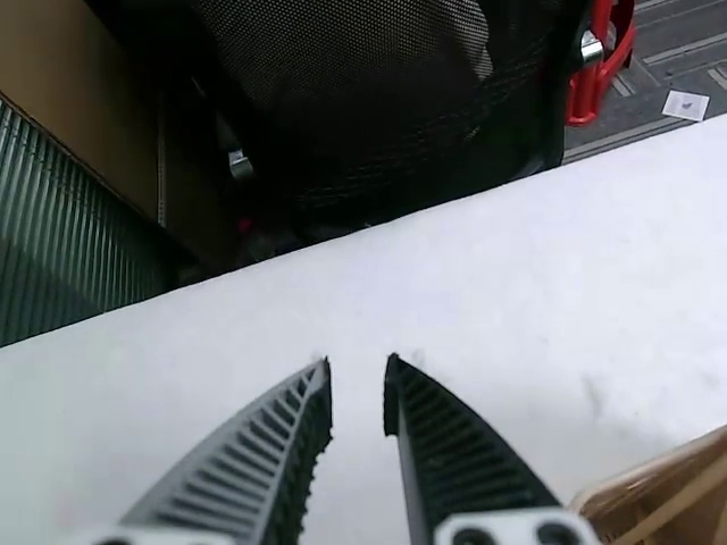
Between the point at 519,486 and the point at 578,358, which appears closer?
the point at 519,486

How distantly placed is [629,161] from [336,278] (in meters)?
0.23

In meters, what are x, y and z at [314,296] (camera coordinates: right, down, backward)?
(-0.028, 0.022, -0.378)

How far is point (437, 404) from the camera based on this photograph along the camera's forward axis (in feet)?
0.35

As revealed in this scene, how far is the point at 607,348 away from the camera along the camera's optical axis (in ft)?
1.06

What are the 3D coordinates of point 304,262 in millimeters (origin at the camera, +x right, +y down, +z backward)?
(-36, -3, -391)

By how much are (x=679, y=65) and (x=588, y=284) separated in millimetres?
1319

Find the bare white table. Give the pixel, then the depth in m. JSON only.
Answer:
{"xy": [545, 285], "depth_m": 0.348}

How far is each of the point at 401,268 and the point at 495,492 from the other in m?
0.29

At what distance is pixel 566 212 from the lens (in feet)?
1.20

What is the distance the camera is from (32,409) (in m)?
0.39

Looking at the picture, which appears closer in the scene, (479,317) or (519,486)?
(519,486)

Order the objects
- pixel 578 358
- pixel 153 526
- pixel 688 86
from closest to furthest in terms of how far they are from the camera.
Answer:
pixel 153 526, pixel 578 358, pixel 688 86

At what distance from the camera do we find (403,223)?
0.39 m

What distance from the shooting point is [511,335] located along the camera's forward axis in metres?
0.34

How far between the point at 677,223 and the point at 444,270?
0.16 metres

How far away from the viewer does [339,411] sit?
34.0cm

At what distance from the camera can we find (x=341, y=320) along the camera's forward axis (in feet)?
1.20
